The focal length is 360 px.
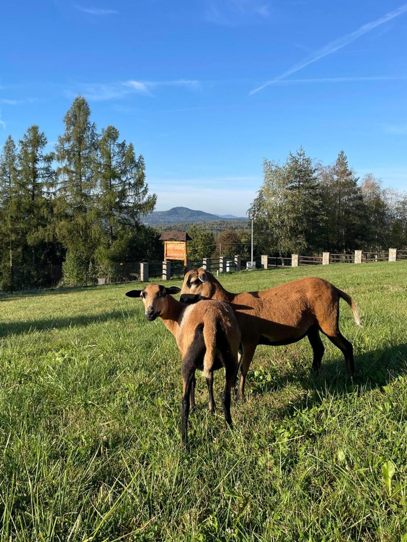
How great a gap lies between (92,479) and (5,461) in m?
0.68

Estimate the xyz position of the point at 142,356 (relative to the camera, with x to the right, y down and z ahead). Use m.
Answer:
(-0.85, 1.20, 5.16)

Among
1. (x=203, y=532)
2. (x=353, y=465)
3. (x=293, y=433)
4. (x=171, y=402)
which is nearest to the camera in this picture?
(x=203, y=532)

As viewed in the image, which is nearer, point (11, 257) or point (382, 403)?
point (382, 403)

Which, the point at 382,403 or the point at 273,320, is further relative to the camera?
the point at 273,320

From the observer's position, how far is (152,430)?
10.3 ft

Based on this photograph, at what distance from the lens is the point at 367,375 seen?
4225mm

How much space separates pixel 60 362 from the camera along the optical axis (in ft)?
16.4

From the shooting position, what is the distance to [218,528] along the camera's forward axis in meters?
2.09

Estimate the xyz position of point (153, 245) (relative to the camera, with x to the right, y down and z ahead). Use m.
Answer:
(-6.83, -3.52, 50.06)

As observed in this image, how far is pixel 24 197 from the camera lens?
141 ft

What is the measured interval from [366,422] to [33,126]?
159 feet

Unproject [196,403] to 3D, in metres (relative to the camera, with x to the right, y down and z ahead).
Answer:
(-0.08, 1.43, 3.99)

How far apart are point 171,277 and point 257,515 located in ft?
87.9

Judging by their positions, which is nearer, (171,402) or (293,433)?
(293,433)

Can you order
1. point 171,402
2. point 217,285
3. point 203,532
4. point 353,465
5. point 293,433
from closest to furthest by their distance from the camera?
1. point 203,532
2. point 353,465
3. point 293,433
4. point 171,402
5. point 217,285

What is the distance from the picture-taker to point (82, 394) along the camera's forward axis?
3960mm

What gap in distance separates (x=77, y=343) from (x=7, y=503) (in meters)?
4.14

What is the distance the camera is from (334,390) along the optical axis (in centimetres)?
383

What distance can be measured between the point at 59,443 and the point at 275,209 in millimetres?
50484

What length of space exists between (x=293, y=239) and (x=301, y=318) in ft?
159

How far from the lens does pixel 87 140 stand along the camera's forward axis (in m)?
42.2

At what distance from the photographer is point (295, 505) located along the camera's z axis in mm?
2190
